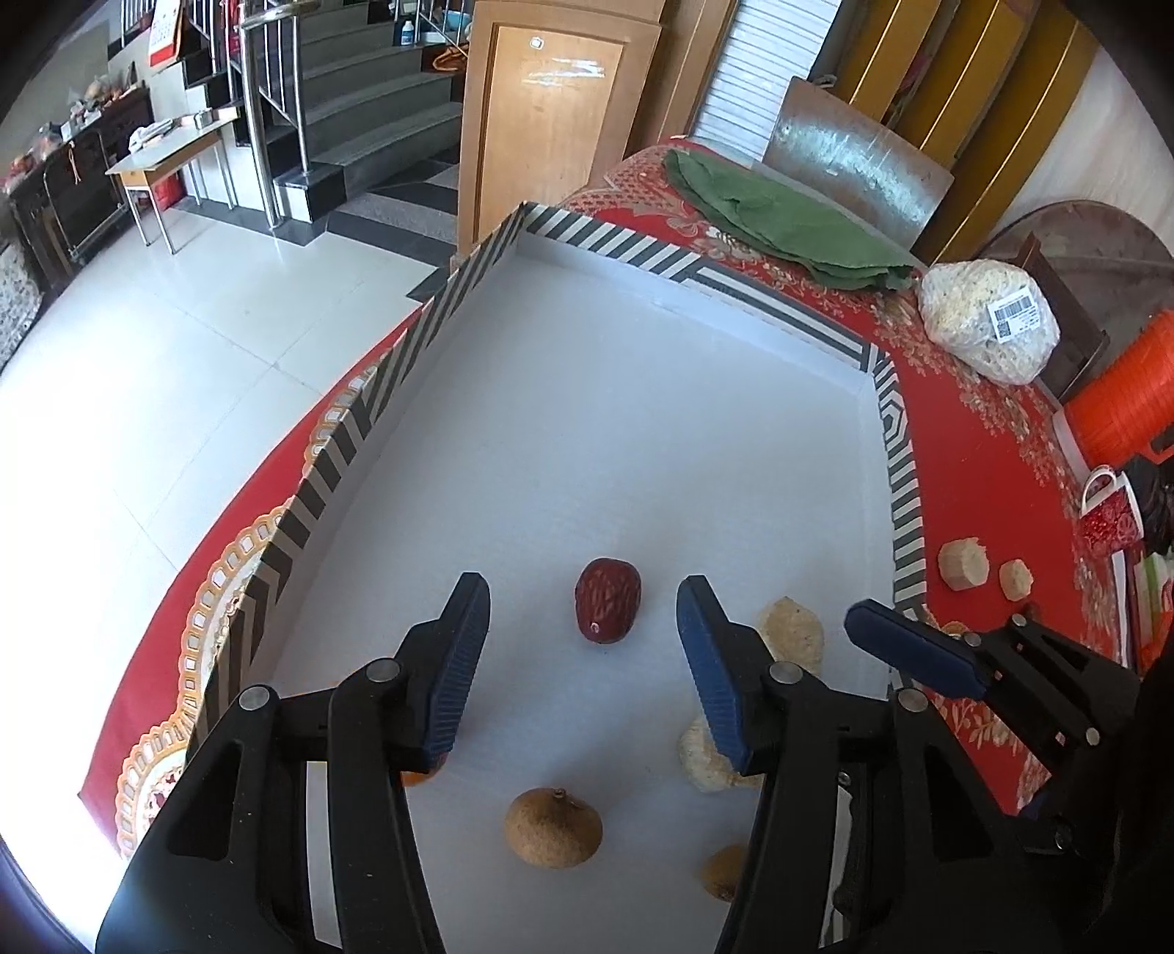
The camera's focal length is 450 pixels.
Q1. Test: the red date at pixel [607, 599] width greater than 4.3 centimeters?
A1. No

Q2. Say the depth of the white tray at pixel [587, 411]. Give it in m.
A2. Maybe 0.192 meters.

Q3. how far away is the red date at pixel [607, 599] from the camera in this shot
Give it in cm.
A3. It's 14.1 centimeters away.

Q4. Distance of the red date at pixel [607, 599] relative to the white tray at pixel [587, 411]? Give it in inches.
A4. I get 3.3 inches.

